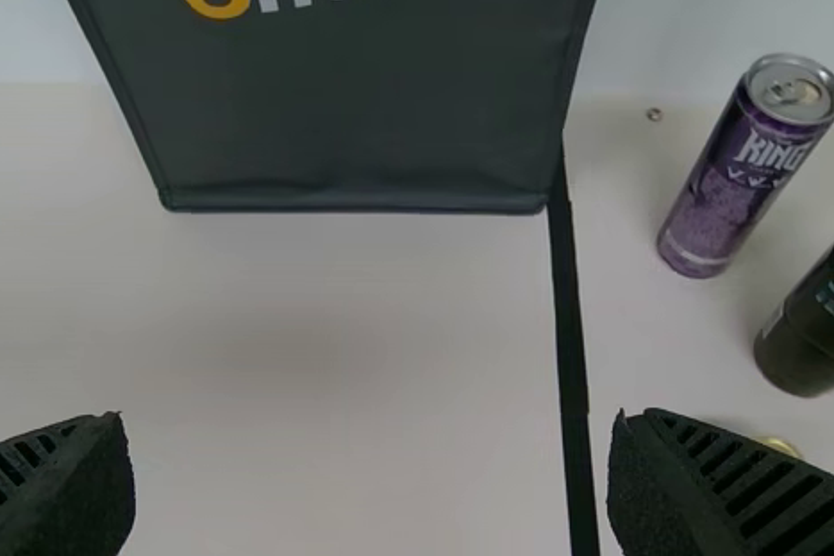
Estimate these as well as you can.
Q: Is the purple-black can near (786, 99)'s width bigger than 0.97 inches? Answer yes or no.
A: yes
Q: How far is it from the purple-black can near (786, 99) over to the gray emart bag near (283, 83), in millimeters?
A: 290
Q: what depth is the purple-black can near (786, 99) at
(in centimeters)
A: 38.8
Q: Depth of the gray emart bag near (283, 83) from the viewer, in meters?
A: 0.421
